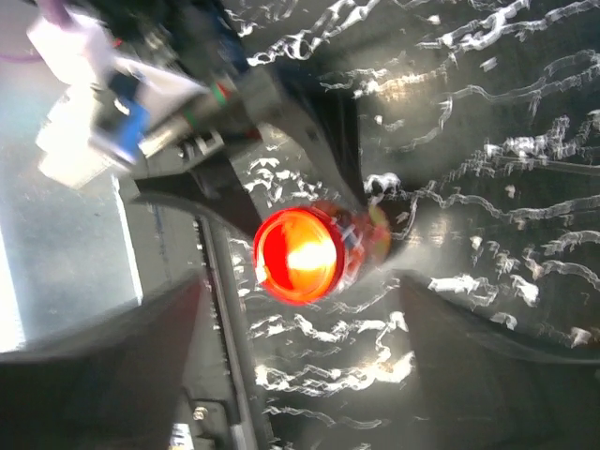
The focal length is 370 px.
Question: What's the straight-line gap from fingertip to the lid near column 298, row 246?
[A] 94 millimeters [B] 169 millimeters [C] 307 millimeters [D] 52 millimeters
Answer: A

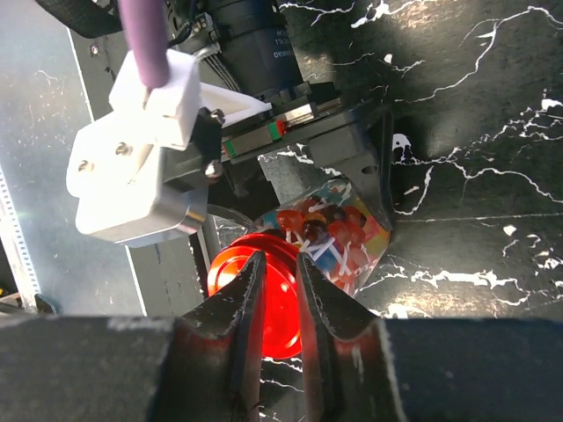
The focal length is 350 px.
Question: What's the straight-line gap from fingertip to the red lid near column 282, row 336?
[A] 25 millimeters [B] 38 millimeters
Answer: B

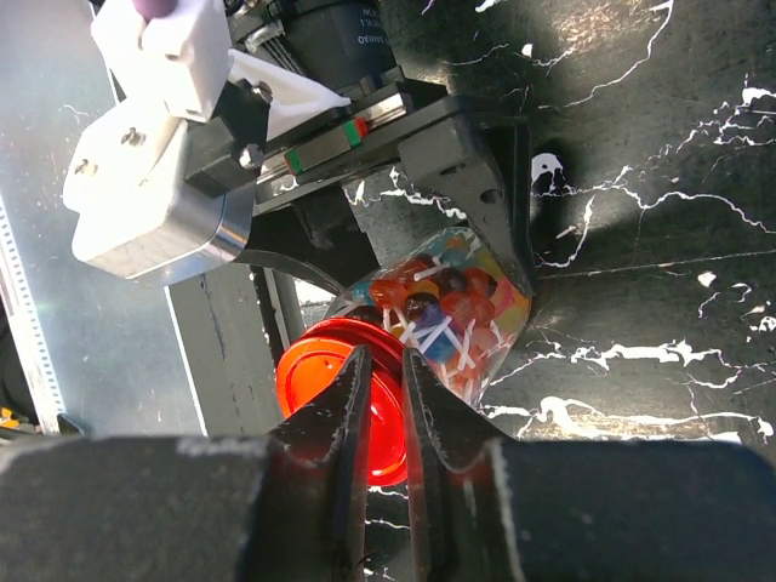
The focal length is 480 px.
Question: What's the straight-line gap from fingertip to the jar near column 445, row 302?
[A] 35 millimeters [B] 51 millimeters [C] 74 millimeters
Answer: B

